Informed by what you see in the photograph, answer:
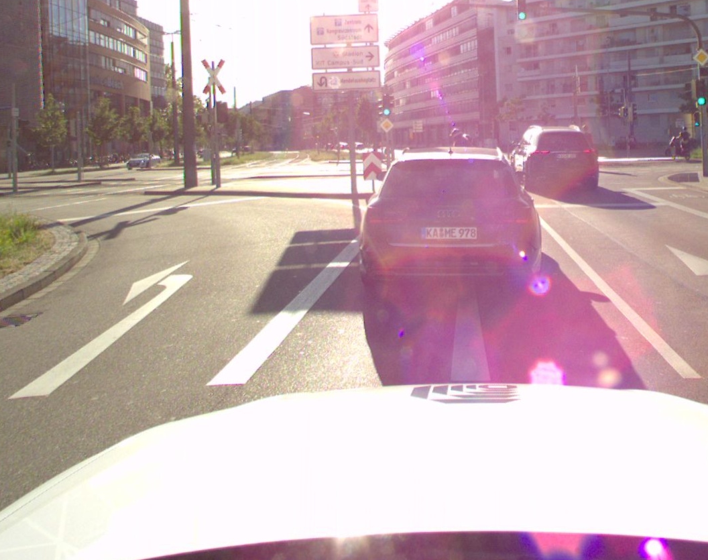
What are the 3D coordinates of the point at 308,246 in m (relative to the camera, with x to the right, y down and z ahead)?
(-0.59, -0.51, 9.75)

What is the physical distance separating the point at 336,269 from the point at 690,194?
10.8 m

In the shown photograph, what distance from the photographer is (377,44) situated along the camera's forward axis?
18.2 m

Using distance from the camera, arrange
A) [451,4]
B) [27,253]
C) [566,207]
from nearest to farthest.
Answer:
1. [27,253]
2. [566,207]
3. [451,4]

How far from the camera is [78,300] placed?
25.1 feet

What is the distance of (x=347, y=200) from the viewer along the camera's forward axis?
1651 cm

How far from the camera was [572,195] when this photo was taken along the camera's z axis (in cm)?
1557

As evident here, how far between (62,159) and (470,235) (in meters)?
85.8

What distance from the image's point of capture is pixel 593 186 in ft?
54.7

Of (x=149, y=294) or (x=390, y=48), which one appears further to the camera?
(x=390, y=48)

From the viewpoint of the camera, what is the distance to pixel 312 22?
18.0 metres

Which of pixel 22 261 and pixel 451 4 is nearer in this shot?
pixel 22 261

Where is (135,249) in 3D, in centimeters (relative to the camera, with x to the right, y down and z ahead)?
(-333, -57, 1105)

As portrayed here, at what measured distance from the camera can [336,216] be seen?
13303 mm

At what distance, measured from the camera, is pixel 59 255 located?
33.2 feet

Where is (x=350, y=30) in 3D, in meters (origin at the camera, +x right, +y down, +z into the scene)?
(-0.08, -7.01, 17.90)

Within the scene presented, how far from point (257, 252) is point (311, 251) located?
81 cm

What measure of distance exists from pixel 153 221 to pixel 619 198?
409 inches

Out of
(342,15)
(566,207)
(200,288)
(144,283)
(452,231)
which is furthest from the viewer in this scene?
(342,15)

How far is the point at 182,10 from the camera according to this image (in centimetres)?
2379

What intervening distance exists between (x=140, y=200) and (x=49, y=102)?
48.1 meters

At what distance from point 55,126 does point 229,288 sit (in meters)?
61.7
